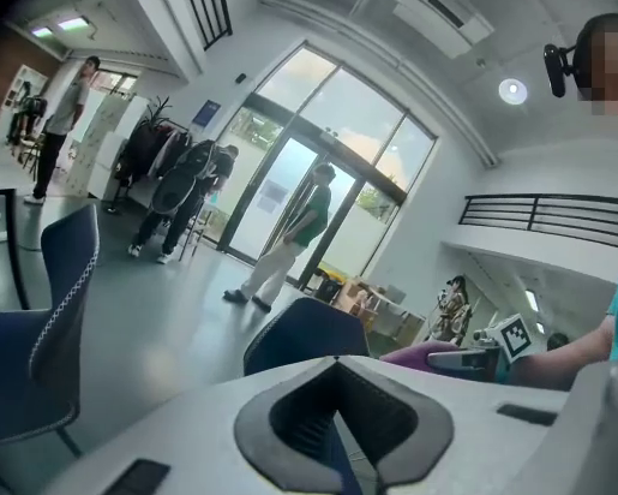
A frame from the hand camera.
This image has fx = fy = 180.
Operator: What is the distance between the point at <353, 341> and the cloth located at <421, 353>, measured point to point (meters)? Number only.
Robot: 0.35
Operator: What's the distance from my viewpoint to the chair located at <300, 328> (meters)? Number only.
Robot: 0.51
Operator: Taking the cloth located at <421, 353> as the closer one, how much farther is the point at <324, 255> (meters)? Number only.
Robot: 3.09
